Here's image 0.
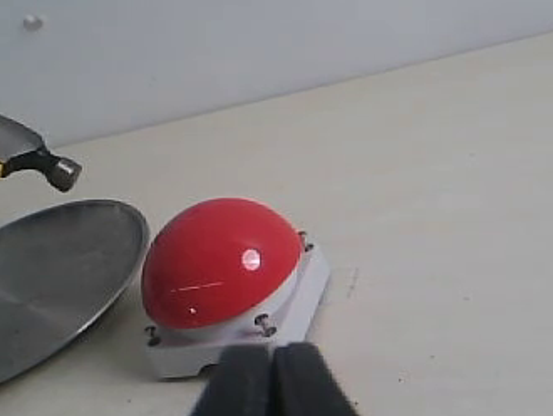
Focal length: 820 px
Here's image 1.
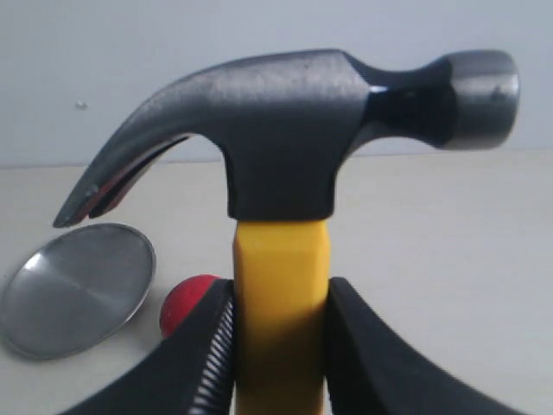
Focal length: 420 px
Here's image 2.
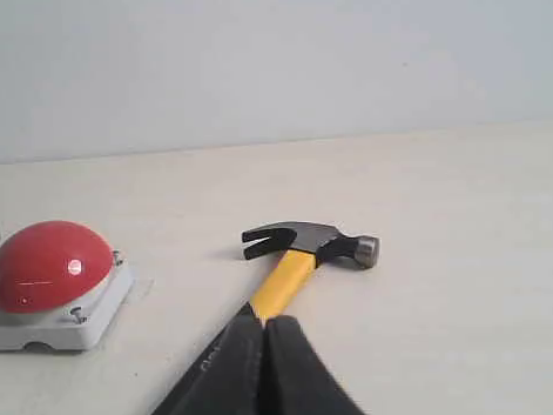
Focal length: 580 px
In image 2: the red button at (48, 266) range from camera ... 0.407 metres.
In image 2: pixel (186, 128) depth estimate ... 0.700 metres.
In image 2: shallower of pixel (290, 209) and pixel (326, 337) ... Pixel (326, 337).
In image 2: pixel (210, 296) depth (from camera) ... 0.460 metres.
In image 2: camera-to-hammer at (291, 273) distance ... 0.436 metres.
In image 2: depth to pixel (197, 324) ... 0.431 metres.
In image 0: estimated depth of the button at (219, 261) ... 0.425 metres.
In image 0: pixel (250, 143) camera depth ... 0.680 metres.
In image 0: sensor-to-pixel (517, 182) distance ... 0.503 metres.
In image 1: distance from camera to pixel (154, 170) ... 0.757 metres.
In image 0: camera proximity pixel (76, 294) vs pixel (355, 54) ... Pixel (76, 294).
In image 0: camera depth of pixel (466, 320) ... 0.416 metres.
